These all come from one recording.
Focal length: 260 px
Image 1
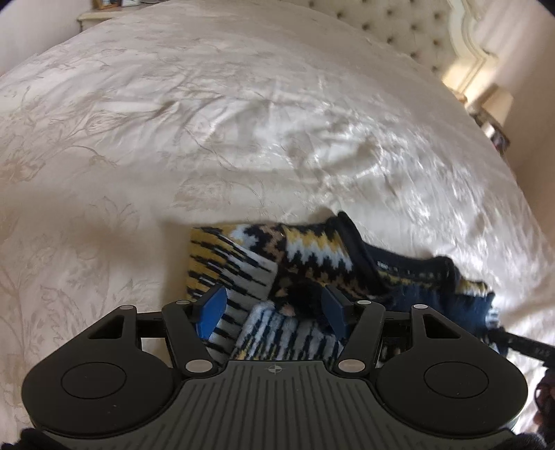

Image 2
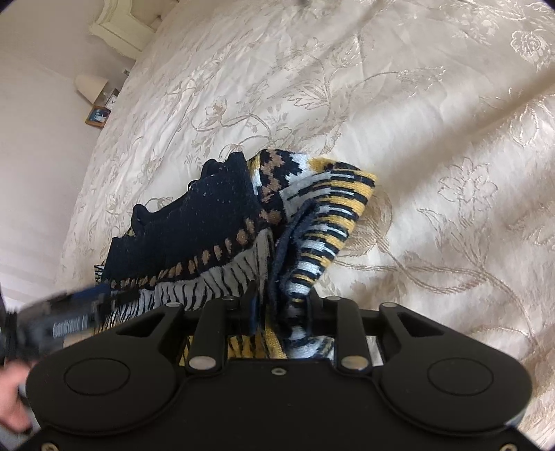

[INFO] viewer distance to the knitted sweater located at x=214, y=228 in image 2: 8.1 in
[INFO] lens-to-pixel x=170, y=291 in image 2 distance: 8.7 in
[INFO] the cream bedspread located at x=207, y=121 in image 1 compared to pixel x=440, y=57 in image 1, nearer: the cream bedspread located at x=207, y=121 in image 1
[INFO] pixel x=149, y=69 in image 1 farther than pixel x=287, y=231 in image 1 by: 4.7 in
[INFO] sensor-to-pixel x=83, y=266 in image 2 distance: 20.6 in
